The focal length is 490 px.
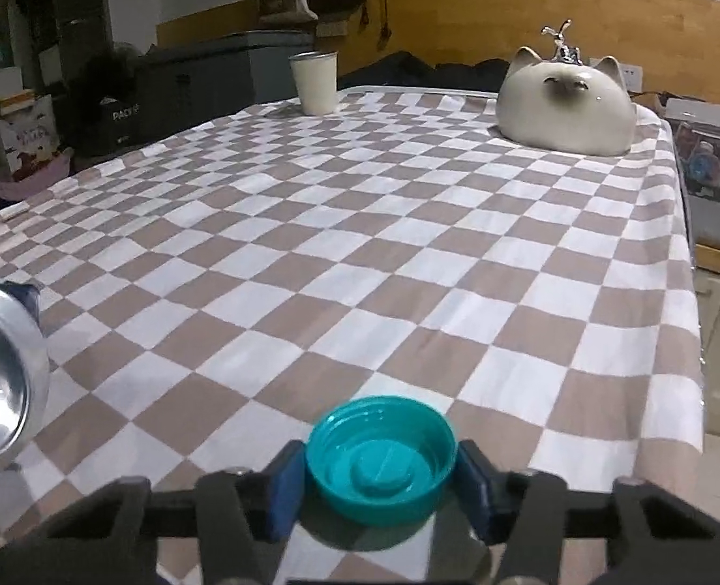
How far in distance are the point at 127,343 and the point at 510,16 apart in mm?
1544

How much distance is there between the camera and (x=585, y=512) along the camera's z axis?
81 millimetres

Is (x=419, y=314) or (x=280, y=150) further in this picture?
(x=280, y=150)

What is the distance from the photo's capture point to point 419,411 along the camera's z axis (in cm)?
15.0

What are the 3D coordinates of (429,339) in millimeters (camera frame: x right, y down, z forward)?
(33, 22, 230)

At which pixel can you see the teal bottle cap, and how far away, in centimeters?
[381,461], 14.3 centimeters

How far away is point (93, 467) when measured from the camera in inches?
6.72

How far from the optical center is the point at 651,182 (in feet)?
1.318

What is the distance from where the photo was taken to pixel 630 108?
0.490m

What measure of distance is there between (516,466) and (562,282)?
0.462 ft

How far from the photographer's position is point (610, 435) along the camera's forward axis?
0.538ft

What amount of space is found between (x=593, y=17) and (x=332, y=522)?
5.154 feet

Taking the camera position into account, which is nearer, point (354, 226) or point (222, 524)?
point (222, 524)

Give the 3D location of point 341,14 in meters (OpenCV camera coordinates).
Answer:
(-0.081, -1.042, 1.605)

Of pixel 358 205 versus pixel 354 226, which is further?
pixel 358 205

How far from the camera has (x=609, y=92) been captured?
1.564 feet

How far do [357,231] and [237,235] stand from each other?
9.3 centimetres

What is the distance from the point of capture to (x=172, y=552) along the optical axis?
135 millimetres
